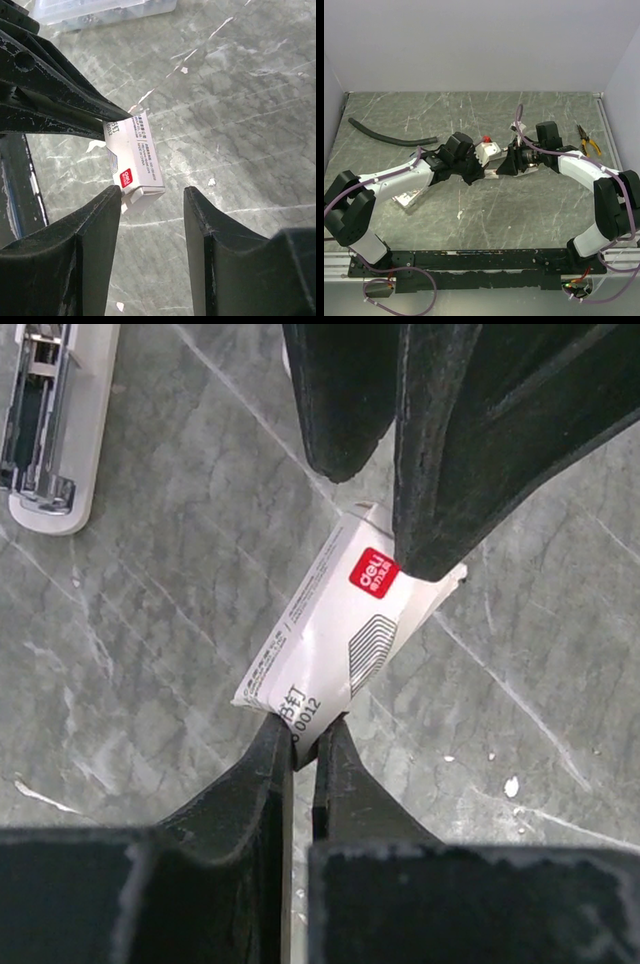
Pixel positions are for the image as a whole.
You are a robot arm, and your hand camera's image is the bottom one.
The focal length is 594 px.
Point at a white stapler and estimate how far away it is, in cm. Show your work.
Location: (49, 420)
Endpoints: (7, 420), (102, 432)
Apparent size = √((102 − 7)² + (432 − 420)²) = 96 px
Real size ≈ 3.3 cm
Depth = focal length × real size / apparent size = 594 × 3.3 / 96 = 20.4 cm
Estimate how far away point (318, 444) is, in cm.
13.0
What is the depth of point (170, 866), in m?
0.038
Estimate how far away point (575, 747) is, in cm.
24.3
